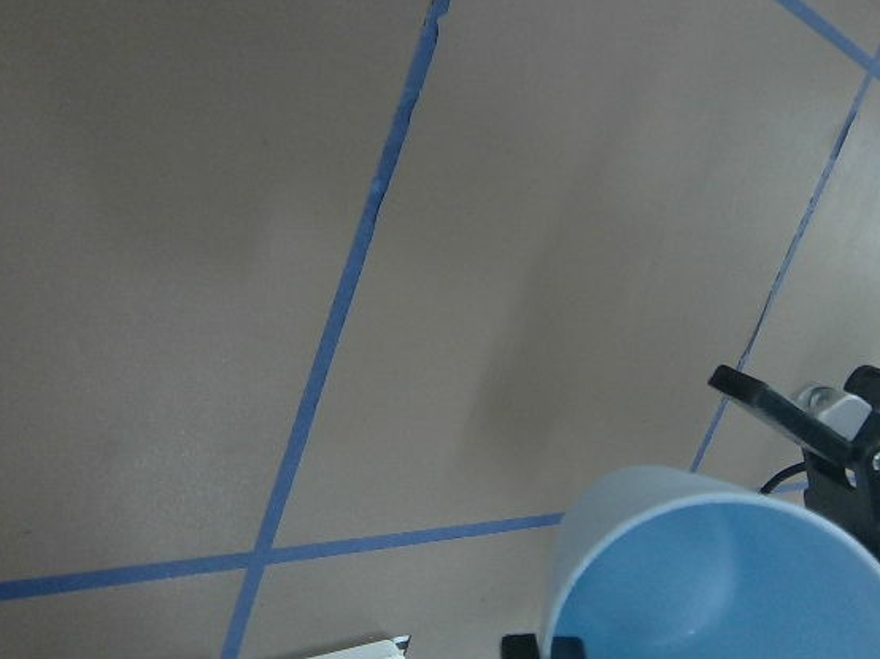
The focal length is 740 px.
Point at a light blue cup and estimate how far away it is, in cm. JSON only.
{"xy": [677, 564], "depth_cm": 24.1}
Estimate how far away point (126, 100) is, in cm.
27.5
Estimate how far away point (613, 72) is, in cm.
41.5
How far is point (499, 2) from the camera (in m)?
0.355
